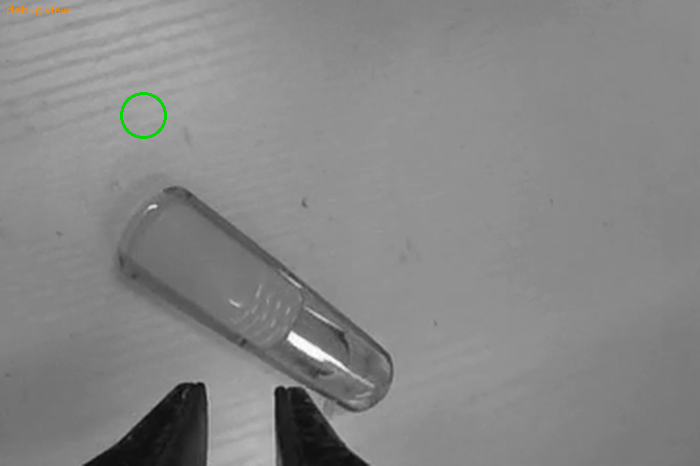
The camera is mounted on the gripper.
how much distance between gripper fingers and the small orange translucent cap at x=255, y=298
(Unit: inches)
2 in.
